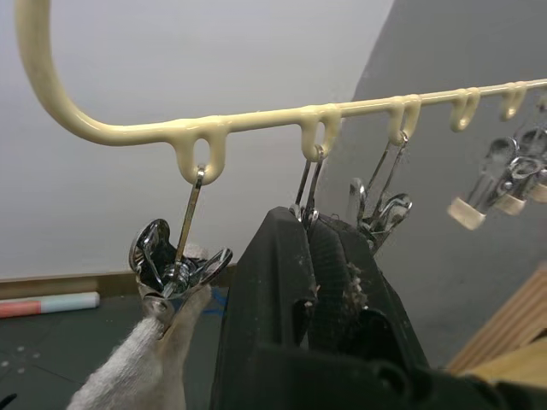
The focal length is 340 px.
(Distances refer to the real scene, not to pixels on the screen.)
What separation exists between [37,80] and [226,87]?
65.0cm

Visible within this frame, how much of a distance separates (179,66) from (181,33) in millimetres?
56

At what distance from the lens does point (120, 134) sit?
0.293ft

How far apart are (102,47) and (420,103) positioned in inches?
23.19

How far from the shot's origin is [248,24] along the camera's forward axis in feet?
2.069

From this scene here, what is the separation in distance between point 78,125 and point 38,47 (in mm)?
18

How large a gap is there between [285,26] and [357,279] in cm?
70.2

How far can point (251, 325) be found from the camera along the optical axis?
2.40 inches

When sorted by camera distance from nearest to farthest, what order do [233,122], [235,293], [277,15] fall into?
[235,293]
[233,122]
[277,15]

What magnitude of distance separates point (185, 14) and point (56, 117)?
588 mm

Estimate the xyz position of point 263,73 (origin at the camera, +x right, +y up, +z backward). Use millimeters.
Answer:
(-18, 276, -705)

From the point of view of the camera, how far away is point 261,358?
0.050 metres

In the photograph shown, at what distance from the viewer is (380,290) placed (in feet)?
0.223

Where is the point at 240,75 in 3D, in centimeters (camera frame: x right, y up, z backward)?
(-6.5, 26.3, -68.3)

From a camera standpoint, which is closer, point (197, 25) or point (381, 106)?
point (381, 106)

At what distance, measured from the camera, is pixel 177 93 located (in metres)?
0.649

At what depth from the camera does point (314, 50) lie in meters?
0.726

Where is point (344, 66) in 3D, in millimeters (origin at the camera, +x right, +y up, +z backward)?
(168, 323, -778)

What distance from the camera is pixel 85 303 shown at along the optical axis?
0.880 m

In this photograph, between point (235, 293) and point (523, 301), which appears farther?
point (523, 301)

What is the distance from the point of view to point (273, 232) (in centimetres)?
8.1

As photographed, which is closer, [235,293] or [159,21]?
[235,293]

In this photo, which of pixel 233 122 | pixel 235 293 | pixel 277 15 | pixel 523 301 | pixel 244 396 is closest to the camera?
pixel 244 396
